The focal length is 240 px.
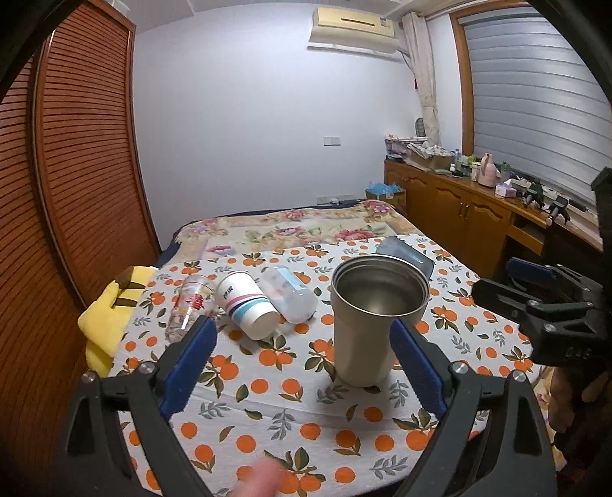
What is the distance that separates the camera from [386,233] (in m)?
1.210

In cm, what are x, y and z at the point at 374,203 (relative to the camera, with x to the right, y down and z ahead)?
(47.7, -33.9, 152.9)

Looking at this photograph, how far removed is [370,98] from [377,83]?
20.3cm

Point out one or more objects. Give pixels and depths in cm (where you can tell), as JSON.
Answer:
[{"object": "tablecloth", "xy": [291, 401], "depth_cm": 22.3}, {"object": "paper cup", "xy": [247, 304], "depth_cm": 29.3}, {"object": "glass", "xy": [189, 306]}, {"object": "plastic bottle", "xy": [289, 293], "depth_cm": 32.0}, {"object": "folded towel", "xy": [109, 314], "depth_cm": 42.3}, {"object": "steel cup", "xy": [379, 317], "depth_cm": 16.3}]

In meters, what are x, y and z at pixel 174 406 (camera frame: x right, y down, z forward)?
(-0.046, 0.054, 0.060)

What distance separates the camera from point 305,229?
1284 mm

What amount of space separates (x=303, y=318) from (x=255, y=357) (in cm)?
9.2

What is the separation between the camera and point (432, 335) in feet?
0.954

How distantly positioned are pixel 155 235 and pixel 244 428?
4.482ft

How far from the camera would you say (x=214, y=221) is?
1395mm

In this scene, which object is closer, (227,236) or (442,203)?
(227,236)

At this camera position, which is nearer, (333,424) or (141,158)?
(333,424)

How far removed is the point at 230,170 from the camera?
6.656 feet

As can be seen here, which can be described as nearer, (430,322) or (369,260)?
(369,260)

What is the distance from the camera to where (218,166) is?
198.8cm

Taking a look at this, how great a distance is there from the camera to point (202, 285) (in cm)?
32.1

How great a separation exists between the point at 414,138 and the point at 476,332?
218.2 cm

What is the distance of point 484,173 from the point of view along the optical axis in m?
1.223
